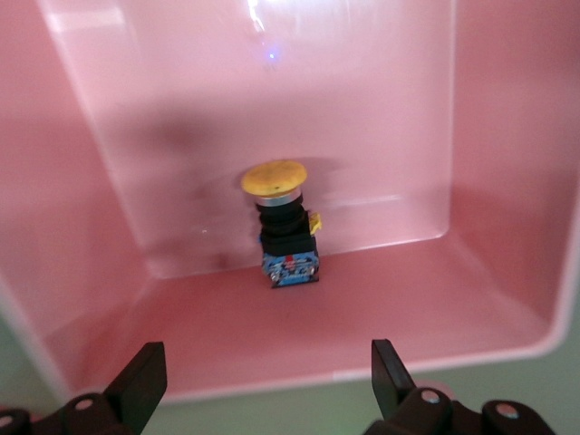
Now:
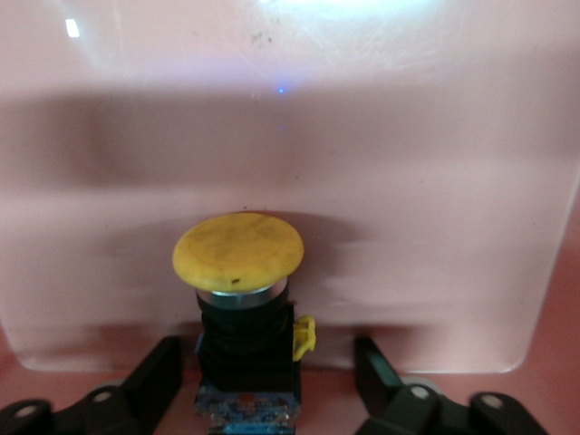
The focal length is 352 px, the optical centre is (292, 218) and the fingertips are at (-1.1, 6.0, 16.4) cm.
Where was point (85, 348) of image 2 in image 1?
[189, 255]
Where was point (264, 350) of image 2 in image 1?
[295, 233]
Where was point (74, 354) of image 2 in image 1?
[182, 258]
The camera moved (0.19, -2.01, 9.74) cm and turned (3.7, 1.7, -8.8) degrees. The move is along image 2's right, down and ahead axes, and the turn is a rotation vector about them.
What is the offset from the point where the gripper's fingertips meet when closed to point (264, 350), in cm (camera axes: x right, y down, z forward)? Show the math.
Match in image 1: (295, 233)
Lens distortion: small
With the camera's turn undone = (295, 233) rotated by (-3.7, -1.7, 8.8) degrees = (280, 255)
Disparity in y = 255 - 350 = -95 px
Pixels from centre = 255 - 218 = 37 px
Depth = (focal length · move down - pixels from centre · move ahead) / disparity = (352 · (-2.01) - 37 · 9.74) / (-95) = (-707.52 - 360.38) / (-95) = -1067.9 / (-95) = 11.2 cm
Right of the camera = (x - centre x) · depth / focal length = (264 - 292) · 11.2 / 352 = -0.9 cm
Down from the camera = (y - centre y) · depth / focal length = (350 - 218) · 11.2 / 352 = 4.2 cm
Offset = (right, down, depth) - fingertips = (-0.9, 4.2, 11.2) - (-1.1, 6.0, 16.4) = (0.2, -1.8, -5.2) cm
Would the fingertips close on that exact spot? no
